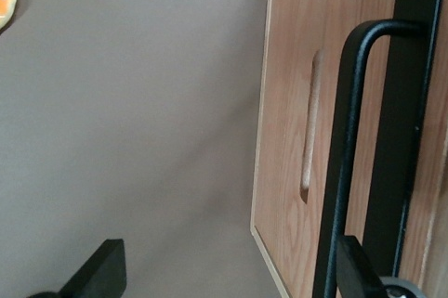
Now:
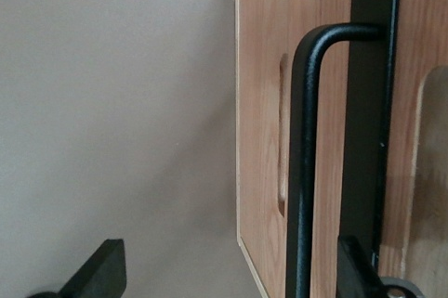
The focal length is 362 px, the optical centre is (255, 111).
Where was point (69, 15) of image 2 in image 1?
[112, 2]
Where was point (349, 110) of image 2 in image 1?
[386, 99]
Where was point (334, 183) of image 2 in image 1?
[364, 166]
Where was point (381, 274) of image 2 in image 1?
[405, 248]
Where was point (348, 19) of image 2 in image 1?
[390, 17]
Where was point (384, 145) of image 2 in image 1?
[419, 128]
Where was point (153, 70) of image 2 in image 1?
[186, 60]
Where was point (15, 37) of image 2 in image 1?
[62, 19]
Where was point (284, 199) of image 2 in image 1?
[308, 186]
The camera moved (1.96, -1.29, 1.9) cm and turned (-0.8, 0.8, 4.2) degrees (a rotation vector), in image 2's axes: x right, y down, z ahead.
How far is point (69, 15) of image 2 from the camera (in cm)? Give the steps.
Match in image 1: (112, 2)
Lens distortion: small
Corrected for the turn = (112, 2) rotated by (0.8, -0.8, -4.2) degrees = (98, 7)
Disparity in x = 98 - 69 = 29 px
Pixels from centre = 98 - 255 = -157 px
Depth = (focal length × move right - pixels from centre × move ahead) / disparity = (362 × 1.96 - (-157) × 1.9) / 29 = (709.52 - (-298.3)) / 29 = 1007.82 / 29 = 34.8 cm
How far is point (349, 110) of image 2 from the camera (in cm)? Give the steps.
Match in image 1: (386, 99)
Lens distortion: small
Corrected for the turn = (386, 99) rotated by (0.8, -0.8, -4.2) degrees = (379, 85)
Disparity in x = 379 - 349 = 30 px
Pixels from centre = 379 - 255 = 124 px
Depth = (focal length × move right - pixels from centre × move ahead) / disparity = (362 × 1.96 - 124 × 1.9) / 30 = (709.52 - 235.6) / 30 = 473.92 / 30 = 15.8 cm
